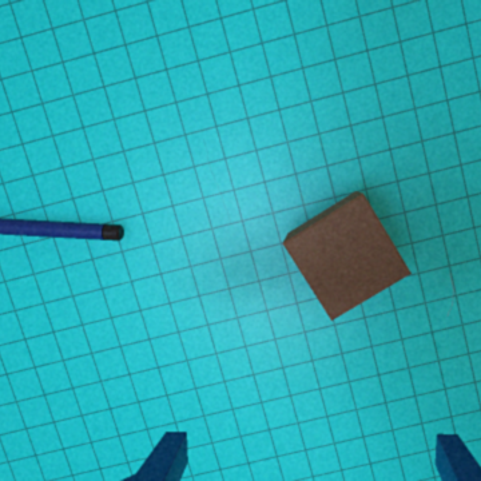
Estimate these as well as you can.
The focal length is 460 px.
Input: Is the gripper going to be short of the cube even after moving 10 cm in the direction it points?
A. No B. Yes
Output: A
Input: With depth held fixed, what translation aligns the gripper with the cube?
A. right: 2 cm, down: 5 cm B. right: 2 cm, up: 5 cm
Output: B
Input: What's the sideways correction so the jaws line up with the pen?
A. right: 15 cm B. left: 15 cm
Output: B
